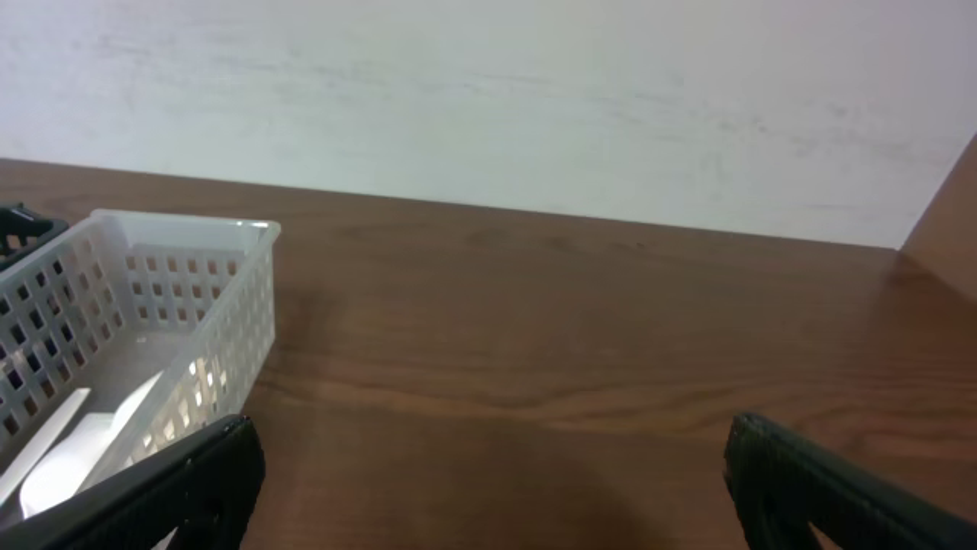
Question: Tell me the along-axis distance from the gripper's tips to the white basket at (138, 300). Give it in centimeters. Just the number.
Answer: 23.2

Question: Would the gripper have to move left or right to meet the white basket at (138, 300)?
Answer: left

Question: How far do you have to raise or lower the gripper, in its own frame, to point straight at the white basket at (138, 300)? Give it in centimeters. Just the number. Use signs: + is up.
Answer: -9.0

